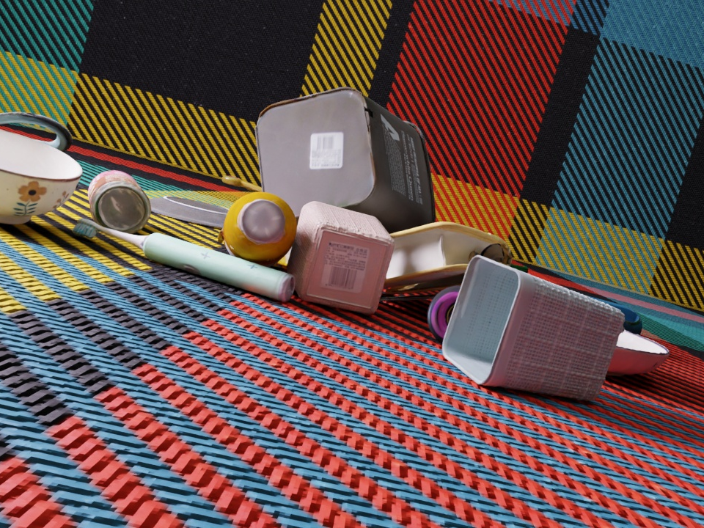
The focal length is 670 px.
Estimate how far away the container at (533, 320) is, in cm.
54.7
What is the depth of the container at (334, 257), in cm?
67.8
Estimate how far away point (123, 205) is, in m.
0.726
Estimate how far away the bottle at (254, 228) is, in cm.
65.7
